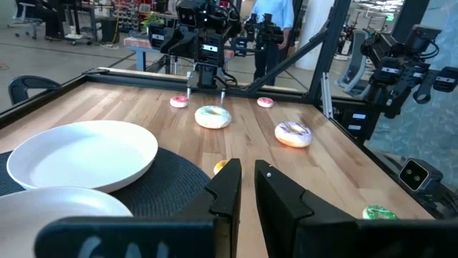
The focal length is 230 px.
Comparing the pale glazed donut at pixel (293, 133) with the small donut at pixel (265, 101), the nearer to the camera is the pale glazed donut.
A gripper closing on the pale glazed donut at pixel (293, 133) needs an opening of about 78 millimeters.
